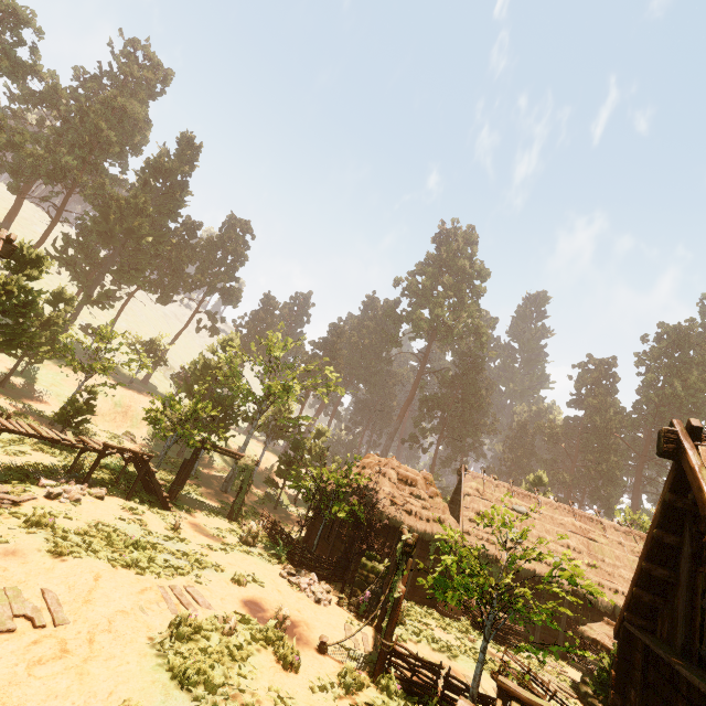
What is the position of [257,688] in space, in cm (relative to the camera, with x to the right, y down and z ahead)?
(-198, 695, 731)

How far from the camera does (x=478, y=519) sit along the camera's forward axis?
32.7 feet

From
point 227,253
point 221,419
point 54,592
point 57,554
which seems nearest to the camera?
point 54,592

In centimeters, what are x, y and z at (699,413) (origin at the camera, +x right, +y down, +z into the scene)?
(4822, 836, 4906)

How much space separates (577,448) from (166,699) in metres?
65.6

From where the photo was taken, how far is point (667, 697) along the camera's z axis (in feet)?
20.9

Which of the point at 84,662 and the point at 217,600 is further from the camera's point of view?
the point at 217,600

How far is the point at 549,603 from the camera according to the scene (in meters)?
8.76

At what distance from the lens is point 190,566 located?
39.0 feet

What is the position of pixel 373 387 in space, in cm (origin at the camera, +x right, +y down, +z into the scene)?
(371, 632, 6425)

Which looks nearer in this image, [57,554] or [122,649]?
[122,649]

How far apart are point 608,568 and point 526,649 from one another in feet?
57.7

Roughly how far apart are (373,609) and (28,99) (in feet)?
201

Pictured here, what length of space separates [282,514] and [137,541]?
20.0 m

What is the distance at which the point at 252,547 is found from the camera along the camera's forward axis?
666 inches

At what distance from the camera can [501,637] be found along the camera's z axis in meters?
16.6

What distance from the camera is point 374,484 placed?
1761cm

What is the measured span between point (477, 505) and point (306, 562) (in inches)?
463

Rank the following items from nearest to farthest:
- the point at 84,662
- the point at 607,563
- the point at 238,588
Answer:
the point at 84,662 < the point at 238,588 < the point at 607,563

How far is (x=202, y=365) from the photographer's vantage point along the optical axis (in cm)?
3819

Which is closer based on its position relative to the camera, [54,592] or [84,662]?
[84,662]

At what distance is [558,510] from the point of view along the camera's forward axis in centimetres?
2372

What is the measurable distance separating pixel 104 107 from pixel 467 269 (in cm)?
5439
